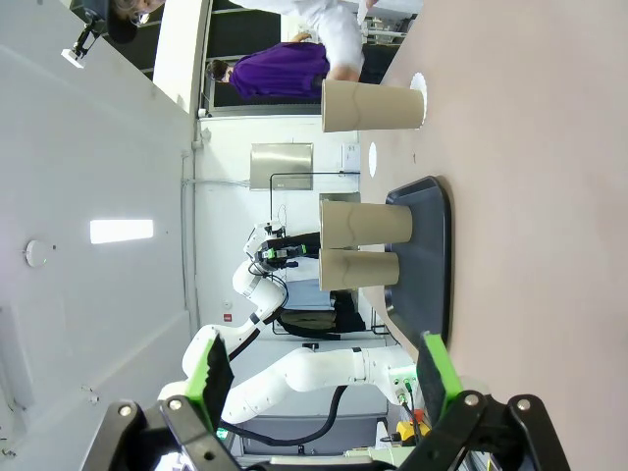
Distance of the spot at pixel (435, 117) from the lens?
Somewhere near 0.469 m.
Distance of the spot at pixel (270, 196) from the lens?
Somewhere near 4.259 m.
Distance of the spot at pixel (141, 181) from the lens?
Somewhere near 2.985 m.
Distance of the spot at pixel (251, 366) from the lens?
Somewhere near 4.251 m.
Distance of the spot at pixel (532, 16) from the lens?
Somewhere near 0.212 m.
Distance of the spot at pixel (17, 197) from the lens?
Somewhere near 1.422 m.
